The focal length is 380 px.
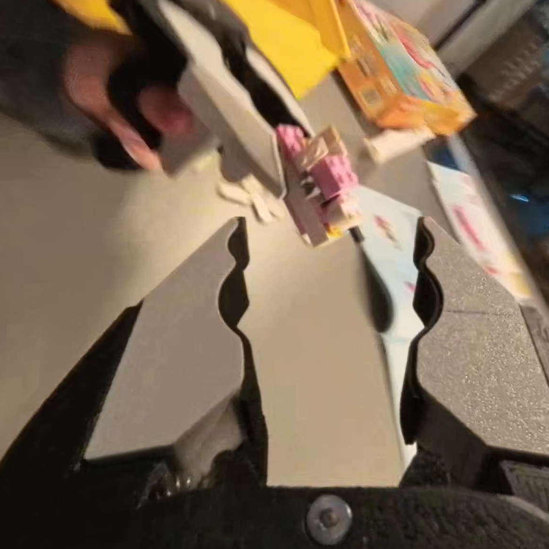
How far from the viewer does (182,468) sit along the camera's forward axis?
0.227ft

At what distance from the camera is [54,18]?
0.702 ft

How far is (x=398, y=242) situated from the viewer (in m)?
0.430

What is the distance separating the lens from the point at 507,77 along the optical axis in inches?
122.63

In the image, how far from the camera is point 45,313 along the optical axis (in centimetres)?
22.7

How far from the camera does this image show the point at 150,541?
0.053m

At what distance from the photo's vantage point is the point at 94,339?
232 mm

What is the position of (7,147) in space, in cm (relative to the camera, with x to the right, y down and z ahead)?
(-15.4, -7.8, 25.4)

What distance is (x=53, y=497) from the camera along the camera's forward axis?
0.064 metres

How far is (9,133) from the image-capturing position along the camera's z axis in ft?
0.846
